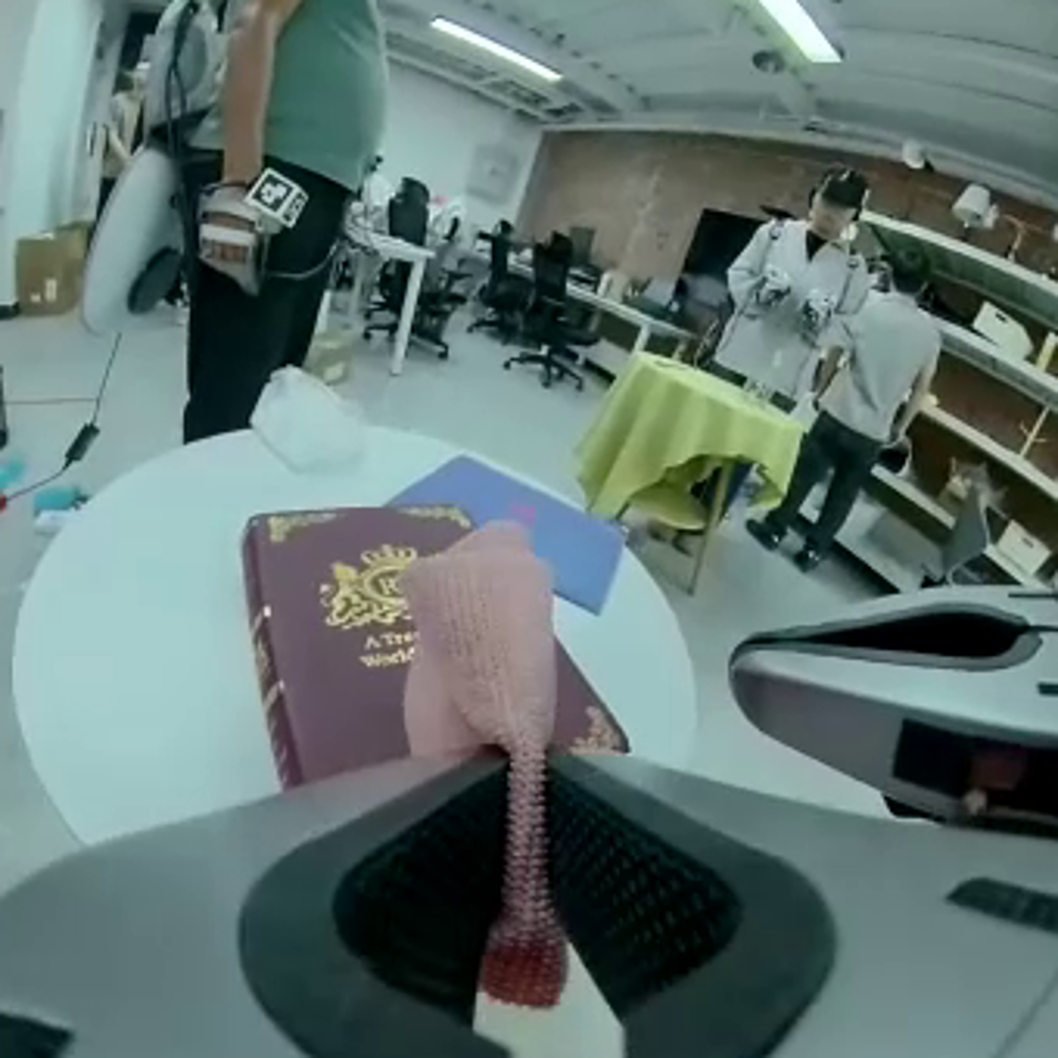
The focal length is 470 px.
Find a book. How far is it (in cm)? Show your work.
Location: (583, 549)
Opposite edges: (423, 477), (615, 573)
Size in the image = √((615 − 423)² + (573 − 477)²) = 215 px
Real size ≈ 21.2 cm
Depth = focal length × real size ÷ size in the image = 470 × 21.2 ÷ 215 = 46.3 cm
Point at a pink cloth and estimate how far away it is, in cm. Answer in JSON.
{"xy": [486, 655], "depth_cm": 10.9}
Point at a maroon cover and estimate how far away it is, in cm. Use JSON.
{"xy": [328, 608], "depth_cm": 24.2}
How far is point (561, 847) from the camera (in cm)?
9.2
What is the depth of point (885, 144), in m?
2.26
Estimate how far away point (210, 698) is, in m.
0.22
